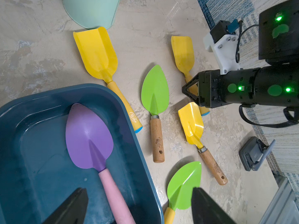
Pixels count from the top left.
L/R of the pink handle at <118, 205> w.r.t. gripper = left
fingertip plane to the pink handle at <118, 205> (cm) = 7
